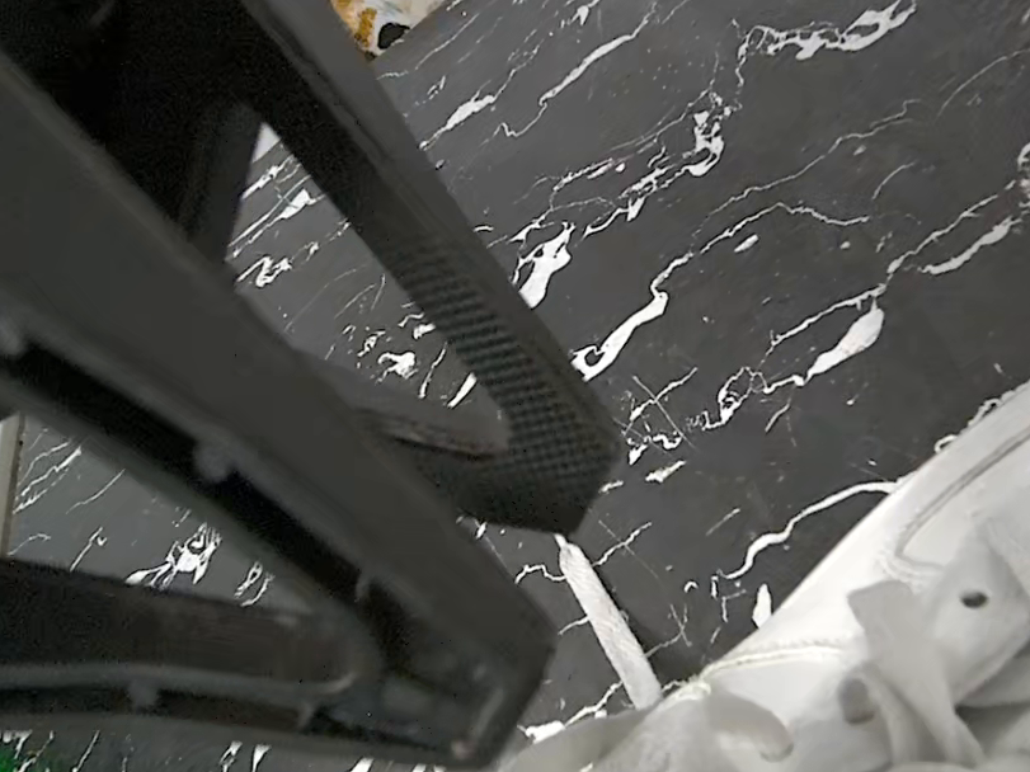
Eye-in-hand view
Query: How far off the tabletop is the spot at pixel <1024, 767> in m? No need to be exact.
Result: ~0.09m.
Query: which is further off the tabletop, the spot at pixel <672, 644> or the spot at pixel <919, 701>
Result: The spot at pixel <919, 701>.
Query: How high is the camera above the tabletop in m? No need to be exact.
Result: ~0.21m.
